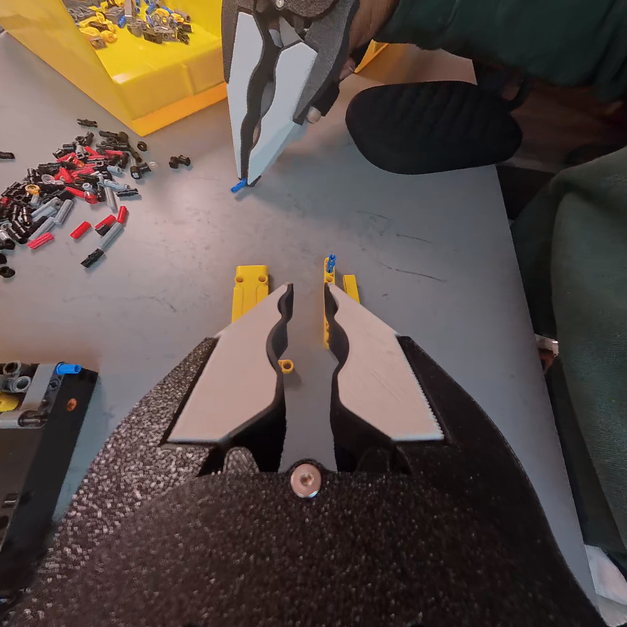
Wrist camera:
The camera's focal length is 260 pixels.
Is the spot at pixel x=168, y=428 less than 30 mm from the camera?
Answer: no
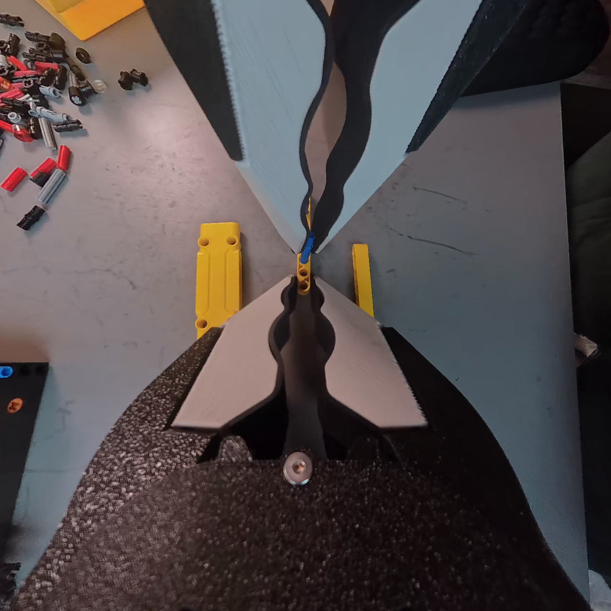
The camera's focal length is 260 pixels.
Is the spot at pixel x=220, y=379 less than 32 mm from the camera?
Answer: no
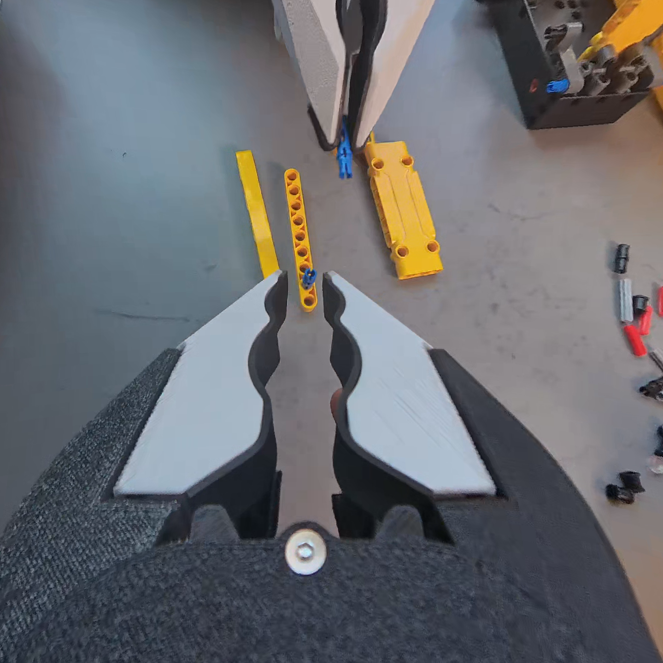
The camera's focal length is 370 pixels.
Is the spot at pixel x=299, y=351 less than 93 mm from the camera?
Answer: no
